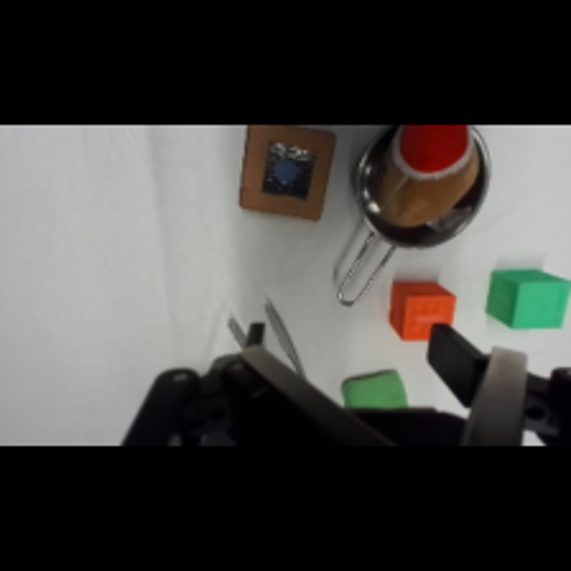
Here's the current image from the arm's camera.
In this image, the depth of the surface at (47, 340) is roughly 0.416 m.
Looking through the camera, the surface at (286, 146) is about 0.312 m away.
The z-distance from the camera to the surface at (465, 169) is 0.267 m.
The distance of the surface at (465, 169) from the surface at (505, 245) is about 0.162 m.
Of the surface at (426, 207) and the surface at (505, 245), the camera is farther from the surface at (505, 245).
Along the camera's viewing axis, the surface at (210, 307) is 0.400 m out.
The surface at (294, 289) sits 0.391 m from the camera.
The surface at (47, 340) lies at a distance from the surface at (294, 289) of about 0.341 m.
